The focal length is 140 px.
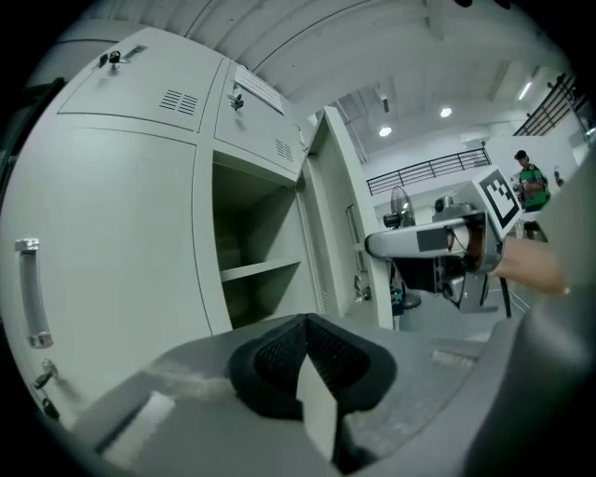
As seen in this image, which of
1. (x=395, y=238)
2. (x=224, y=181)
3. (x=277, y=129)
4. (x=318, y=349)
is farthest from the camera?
(x=277, y=129)

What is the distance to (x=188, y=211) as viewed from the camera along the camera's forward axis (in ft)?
0.510

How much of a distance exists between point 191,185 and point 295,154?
1.162 feet

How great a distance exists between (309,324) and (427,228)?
126 millimetres

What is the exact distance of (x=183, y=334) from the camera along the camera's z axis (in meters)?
0.120

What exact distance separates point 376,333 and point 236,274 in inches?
9.44

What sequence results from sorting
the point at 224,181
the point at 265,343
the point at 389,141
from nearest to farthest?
the point at 265,343
the point at 224,181
the point at 389,141

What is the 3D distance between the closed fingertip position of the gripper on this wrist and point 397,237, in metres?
0.096

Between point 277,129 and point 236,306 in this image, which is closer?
point 277,129

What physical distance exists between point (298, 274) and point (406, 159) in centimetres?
641.0

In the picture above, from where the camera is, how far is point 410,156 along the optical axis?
13.483 ft

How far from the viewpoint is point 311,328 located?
9.5cm

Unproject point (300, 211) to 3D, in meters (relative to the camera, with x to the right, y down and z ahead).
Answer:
(-0.008, -0.094, 0.406)

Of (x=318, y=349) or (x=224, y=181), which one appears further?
(x=224, y=181)

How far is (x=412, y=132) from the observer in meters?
3.648

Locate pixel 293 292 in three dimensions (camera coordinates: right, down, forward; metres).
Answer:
(-0.031, 0.161, 0.446)

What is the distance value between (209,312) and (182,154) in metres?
0.230

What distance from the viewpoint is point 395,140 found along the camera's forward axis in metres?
4.131

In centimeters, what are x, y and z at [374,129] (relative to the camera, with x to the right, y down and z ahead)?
(258.7, -409.1, 395.7)

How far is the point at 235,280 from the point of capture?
22.92 inches

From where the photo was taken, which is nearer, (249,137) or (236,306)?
(249,137)

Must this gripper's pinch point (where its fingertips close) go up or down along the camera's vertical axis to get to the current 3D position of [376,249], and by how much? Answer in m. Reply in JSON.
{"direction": "up", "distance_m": 0.047}

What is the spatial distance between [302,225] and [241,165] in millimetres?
227

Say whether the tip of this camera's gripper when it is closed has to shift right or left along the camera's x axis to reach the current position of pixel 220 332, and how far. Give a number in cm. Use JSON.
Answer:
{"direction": "left", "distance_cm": 12.0}

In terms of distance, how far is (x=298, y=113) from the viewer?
52.4cm

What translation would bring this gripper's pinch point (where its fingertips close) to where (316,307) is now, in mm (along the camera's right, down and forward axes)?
(30, 138, 282)

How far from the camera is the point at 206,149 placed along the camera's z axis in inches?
7.17
